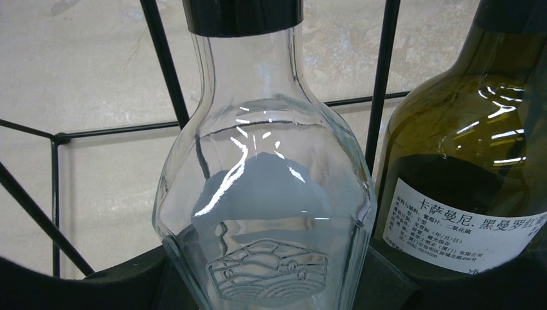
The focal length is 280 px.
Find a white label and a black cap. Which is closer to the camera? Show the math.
White label: at (466, 241), depth ≈ 12.0 cm
Black cap: at (222, 19), depth ≈ 7.5 cm
Depths: 7.5 < 12.0
Answer: black cap
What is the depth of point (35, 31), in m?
0.285
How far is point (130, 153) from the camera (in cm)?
27.4
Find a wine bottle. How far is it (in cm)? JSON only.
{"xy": [462, 184], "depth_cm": 10.9}
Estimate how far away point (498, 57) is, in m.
0.097
